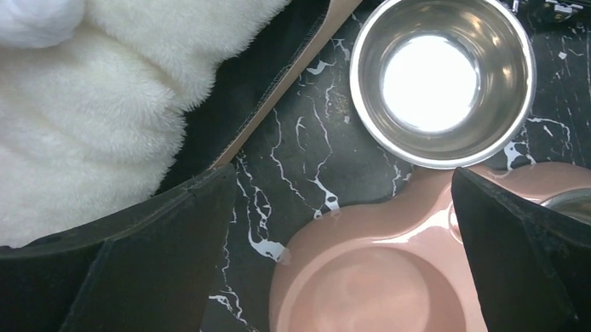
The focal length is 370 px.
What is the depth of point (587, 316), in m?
0.066
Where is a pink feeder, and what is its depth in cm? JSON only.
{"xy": [377, 272], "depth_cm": 29.8}
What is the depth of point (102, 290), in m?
0.070
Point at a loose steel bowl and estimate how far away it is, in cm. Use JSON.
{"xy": [441, 72], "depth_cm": 30.3}
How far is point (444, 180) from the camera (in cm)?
26.6
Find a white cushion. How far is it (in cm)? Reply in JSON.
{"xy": [105, 68], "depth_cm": 19.4}
